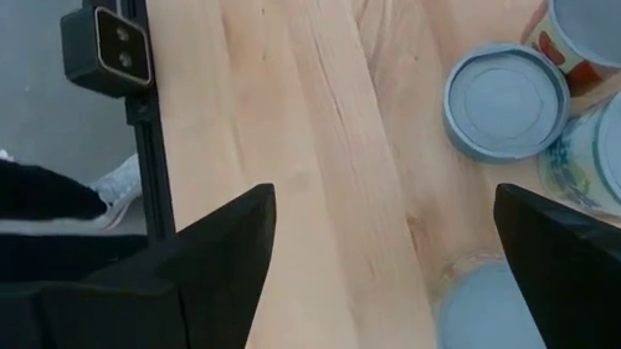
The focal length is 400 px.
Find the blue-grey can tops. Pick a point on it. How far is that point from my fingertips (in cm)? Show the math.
Where the fingertips would meet: pixel (393, 198), depth ≈ 10.9 cm
Blue-grey can tops: pixel (504, 101), depth ≈ 22.0 cm
Forward = object depth - fingertip depth = 22.0 - 10.9 = 11.1 cm
Right of the fingertips ≈ 7.2 cm
Down from the fingertips ≈ -3.4 cm
Total distance = sqrt(forward^2 + right^2 + down^2) = sqrt(11.1^2 + 7.2^2 + (-3.4)^2) = 13.7 cm
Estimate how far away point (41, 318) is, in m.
0.036
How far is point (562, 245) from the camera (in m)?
0.078
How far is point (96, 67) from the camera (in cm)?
23.4
